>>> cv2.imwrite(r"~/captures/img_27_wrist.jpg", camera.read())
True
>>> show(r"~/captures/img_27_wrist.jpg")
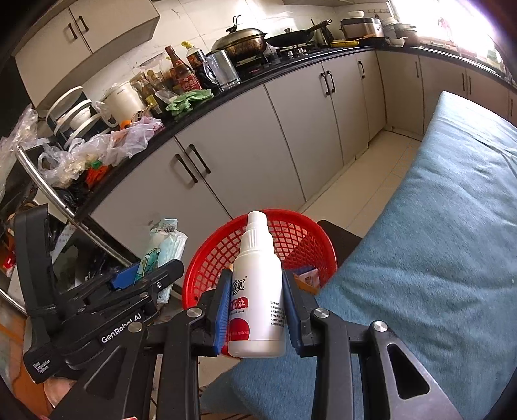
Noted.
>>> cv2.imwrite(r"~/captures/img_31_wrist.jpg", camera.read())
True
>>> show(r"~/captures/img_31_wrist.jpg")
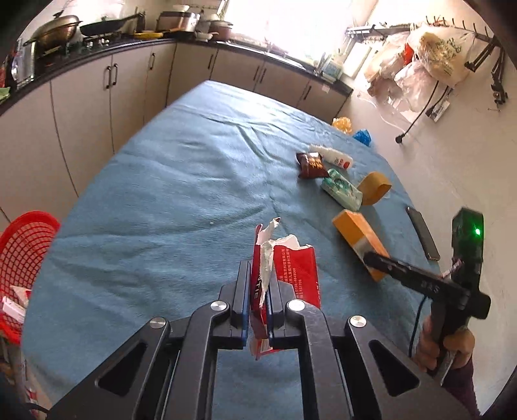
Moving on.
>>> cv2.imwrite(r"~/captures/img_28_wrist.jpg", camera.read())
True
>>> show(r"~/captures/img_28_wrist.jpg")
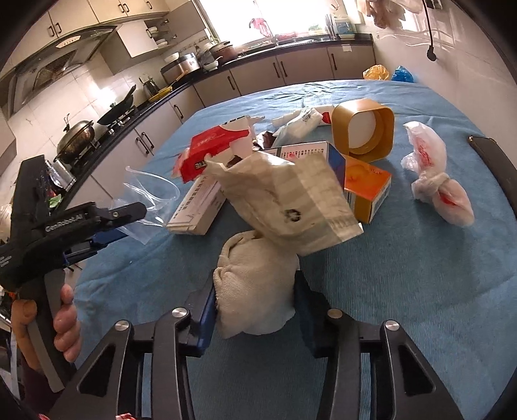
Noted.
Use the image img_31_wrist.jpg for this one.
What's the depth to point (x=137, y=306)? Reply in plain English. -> The image puts point (x=137, y=306) at a depth of 123 mm.
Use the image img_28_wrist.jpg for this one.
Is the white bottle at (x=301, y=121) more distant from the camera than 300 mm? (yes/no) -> No.
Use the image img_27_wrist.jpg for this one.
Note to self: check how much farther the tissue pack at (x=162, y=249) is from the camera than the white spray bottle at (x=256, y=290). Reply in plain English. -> The camera's distance to the tissue pack at (x=162, y=249) is greater than its distance to the white spray bottle at (x=256, y=290) by 79 mm.
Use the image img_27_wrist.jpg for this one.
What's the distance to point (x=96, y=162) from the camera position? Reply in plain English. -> In camera coordinates, point (x=96, y=162) has a depth of 519 mm.
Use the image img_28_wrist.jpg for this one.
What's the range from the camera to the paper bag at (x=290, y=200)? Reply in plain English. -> The range from the camera to the paper bag at (x=290, y=200) is 72 mm.
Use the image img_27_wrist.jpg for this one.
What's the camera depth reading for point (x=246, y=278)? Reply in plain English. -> Point (x=246, y=278) lies at roughly 102 mm from the camera.
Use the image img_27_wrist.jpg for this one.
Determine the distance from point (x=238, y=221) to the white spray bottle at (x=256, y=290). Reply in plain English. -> The distance separating point (x=238, y=221) and the white spray bottle at (x=256, y=290) is roughly 213 mm.
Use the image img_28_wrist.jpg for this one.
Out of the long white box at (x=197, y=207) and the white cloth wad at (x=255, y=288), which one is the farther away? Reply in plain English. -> Looking at the long white box at (x=197, y=207) and the white cloth wad at (x=255, y=288), the one further back is the long white box.
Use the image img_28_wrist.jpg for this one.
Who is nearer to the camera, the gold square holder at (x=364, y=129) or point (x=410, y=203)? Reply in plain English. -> Depth-wise, of the gold square holder at (x=364, y=129) and point (x=410, y=203), the nearer is point (x=410, y=203).
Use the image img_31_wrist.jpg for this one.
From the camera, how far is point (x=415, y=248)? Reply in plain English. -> Point (x=415, y=248) lies at roughly 331 mm from the camera.
